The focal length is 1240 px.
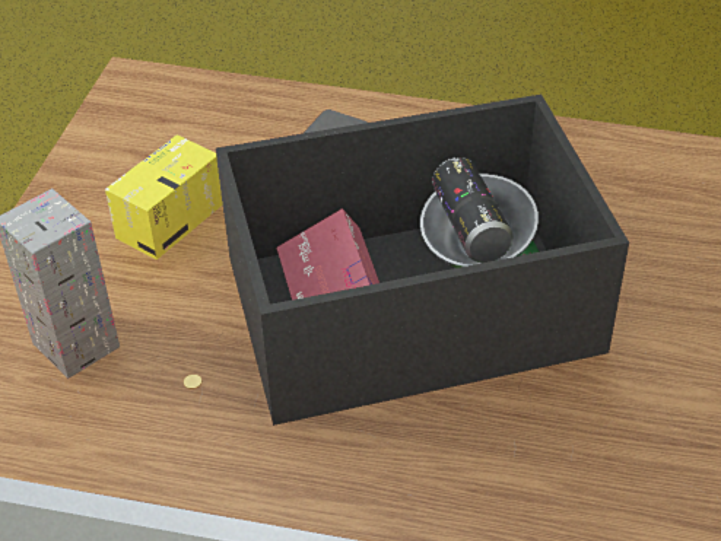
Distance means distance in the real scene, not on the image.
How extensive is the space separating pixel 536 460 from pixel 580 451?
1.88 inches

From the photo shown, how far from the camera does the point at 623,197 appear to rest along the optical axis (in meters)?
1.555

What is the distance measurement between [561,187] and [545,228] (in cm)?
9.4

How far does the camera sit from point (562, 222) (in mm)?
1408

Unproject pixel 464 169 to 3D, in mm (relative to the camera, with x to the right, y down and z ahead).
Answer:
(114, -110, 1354)

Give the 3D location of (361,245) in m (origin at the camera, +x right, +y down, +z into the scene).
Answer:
(0.001, -0.028, 1.401)

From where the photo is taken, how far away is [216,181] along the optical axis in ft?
5.001

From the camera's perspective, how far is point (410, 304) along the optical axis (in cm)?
123.1

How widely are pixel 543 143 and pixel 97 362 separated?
0.559 meters

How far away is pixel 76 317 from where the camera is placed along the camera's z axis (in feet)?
4.321

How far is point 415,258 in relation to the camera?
1.478 metres

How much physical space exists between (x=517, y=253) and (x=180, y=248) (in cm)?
42.1

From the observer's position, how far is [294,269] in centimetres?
140.1

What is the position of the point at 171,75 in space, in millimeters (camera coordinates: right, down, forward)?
(-264, -274, 1755)

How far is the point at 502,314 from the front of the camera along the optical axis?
4.190 ft

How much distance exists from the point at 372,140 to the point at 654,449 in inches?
18.14

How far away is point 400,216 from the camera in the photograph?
1.494 m
